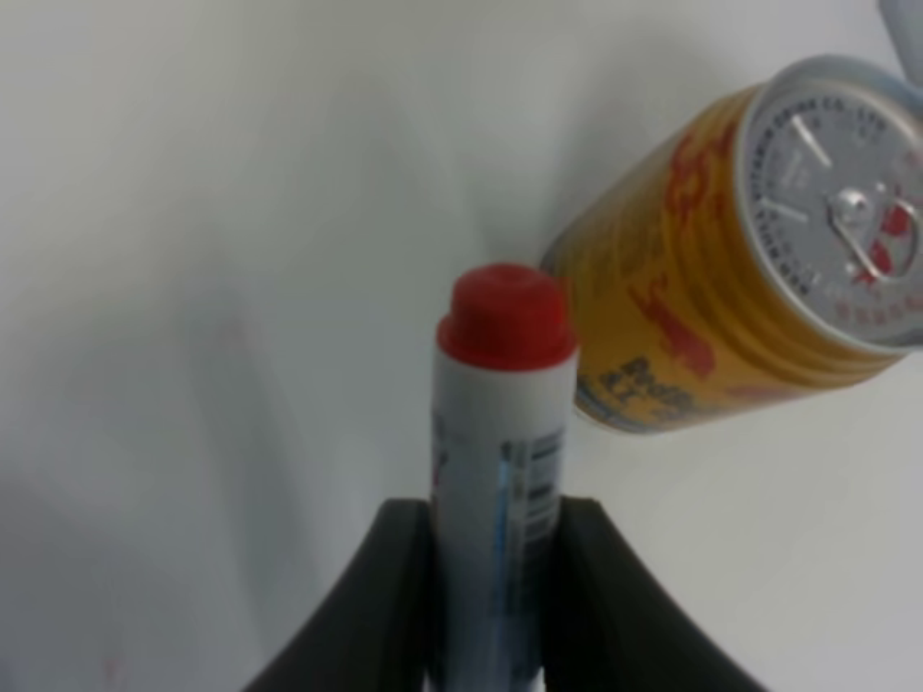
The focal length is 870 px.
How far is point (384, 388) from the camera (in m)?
0.21
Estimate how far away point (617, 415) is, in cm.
21.8
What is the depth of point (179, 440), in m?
0.19
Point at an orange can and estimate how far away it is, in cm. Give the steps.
Pixel: (744, 274)
Endpoints: (713, 105), (785, 399)
Span in the image = √((785 − 713)² + (399 − 105)²) = 303 px
True span ≈ 6.0 cm
Distance = focal length × true span / span in the image = 870 × 6.0 / 303 = 17.2 cm
